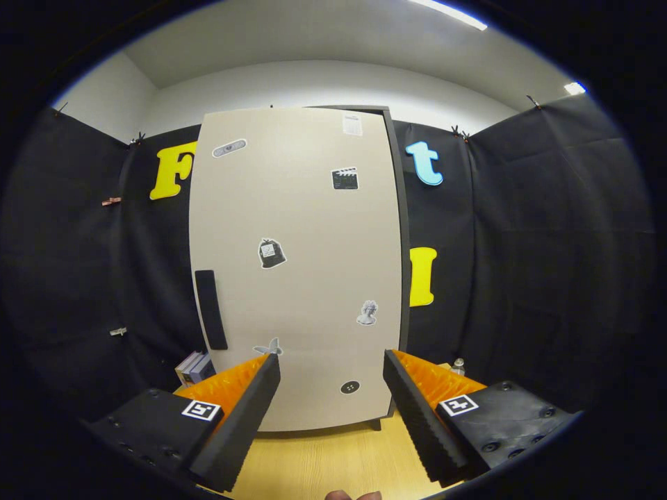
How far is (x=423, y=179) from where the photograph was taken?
0.94m

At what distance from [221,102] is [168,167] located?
0.48 m

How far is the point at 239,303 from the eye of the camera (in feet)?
0.86

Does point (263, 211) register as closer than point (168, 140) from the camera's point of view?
Yes

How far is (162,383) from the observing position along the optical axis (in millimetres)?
659

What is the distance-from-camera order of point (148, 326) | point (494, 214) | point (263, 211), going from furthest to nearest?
1. point (494, 214)
2. point (148, 326)
3. point (263, 211)

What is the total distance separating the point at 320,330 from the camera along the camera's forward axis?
29.4cm

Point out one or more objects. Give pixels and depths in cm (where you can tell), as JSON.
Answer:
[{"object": "black cloth wall", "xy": [539, 264]}, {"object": "small bust", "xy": [367, 313], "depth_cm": 31.4}, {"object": "cabinet", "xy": [296, 267], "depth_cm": 28.5}, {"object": "clapperboard", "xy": [344, 178]}, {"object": "wooden floor", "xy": [331, 462]}]

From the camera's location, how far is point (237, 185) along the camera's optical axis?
0.26m

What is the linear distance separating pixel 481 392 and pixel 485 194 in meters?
1.15

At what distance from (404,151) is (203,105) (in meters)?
1.04

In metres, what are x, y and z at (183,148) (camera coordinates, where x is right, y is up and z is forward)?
(-0.641, 0.512, 0.734)

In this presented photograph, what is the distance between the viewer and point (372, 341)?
0.32 meters

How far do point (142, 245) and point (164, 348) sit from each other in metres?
0.55

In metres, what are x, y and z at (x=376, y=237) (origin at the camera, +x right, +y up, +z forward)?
(0.061, 0.021, 0.318)

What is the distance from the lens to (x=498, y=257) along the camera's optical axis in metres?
0.84

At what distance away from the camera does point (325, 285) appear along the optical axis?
29.6 centimetres

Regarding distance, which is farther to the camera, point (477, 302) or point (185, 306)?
point (477, 302)
